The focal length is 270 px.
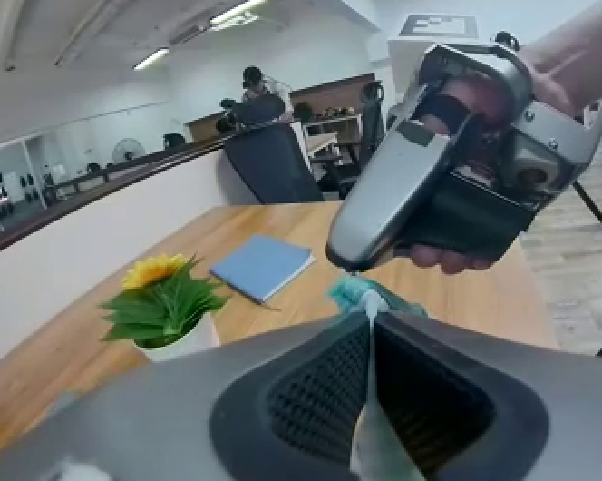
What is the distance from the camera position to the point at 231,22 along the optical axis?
13.376ft

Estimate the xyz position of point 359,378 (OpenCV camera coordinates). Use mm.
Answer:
(21, 56, 108)

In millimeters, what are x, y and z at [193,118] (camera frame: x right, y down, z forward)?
(-2501, -2560, 5724)

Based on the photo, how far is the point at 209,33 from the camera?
4817mm

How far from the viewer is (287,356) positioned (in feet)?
0.281

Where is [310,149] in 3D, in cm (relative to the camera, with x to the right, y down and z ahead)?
(6.4, -74.7, 220.4)

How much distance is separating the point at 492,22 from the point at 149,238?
494.5cm

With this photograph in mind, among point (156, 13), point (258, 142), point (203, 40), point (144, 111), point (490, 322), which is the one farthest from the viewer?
point (144, 111)

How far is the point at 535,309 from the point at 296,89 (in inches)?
213.14

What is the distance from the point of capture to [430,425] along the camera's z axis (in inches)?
3.10

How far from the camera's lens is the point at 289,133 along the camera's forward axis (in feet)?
4.495

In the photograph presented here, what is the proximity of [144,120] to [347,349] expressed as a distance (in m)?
6.943

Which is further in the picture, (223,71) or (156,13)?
(223,71)

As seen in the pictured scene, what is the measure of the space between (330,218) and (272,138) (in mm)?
708

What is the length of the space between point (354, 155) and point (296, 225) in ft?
5.706

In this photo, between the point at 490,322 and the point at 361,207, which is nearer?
the point at 361,207

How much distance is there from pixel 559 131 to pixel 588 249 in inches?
73.49

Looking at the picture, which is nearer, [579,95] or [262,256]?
[579,95]

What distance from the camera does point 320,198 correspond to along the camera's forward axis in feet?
4.687

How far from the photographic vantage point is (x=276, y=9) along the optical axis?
404.8cm

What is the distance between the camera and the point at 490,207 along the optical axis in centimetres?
13.5

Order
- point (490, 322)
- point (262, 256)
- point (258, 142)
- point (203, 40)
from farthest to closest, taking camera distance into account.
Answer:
point (203, 40) → point (258, 142) → point (262, 256) → point (490, 322)

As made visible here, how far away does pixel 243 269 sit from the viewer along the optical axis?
2.015ft
